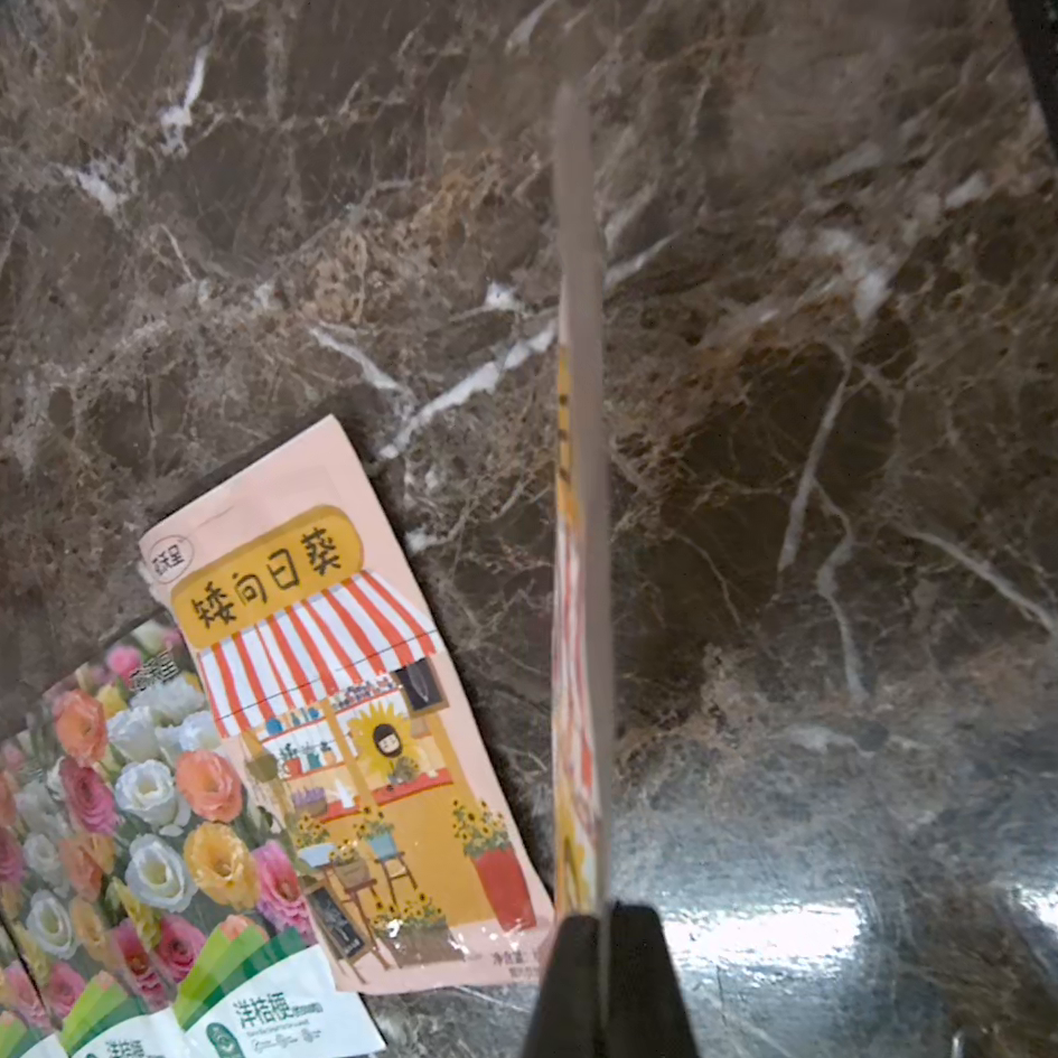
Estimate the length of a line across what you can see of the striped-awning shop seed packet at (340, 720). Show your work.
True size: about 17.3 cm
Opposite edges: (229, 479), (462, 983)
Size in the image = sqrt((462 - 229)^2 + (983 - 479)^2) = 555 px
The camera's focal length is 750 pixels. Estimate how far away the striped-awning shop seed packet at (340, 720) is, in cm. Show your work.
Depth = focal length * true size / size in the image = 750 * 17.3 / 555 = 23.4 cm
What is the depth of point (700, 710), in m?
0.20
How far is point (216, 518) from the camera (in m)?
0.25
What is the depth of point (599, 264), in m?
0.18
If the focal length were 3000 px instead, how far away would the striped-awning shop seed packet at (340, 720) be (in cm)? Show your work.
Depth = focal length * true size / size in the image = 3000 * 17.3 / 555 = 93.5 cm
